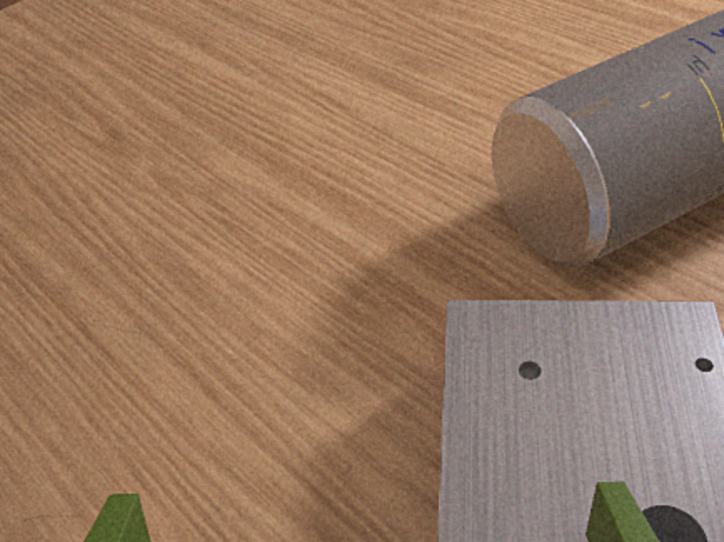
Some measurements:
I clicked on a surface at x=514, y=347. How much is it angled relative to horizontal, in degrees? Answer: 0 deg.
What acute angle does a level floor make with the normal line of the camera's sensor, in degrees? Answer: 47 deg.
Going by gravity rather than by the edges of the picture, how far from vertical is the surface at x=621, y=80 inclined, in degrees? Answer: 89 deg.
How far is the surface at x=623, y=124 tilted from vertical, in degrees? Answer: 62 deg.
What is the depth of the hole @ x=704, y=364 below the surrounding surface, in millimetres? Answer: 4 mm.
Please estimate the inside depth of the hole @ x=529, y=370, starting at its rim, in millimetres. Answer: 4 mm.
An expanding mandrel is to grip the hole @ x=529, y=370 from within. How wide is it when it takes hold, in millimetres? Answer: 7 mm.
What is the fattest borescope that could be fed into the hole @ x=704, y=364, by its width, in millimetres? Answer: 5 mm.
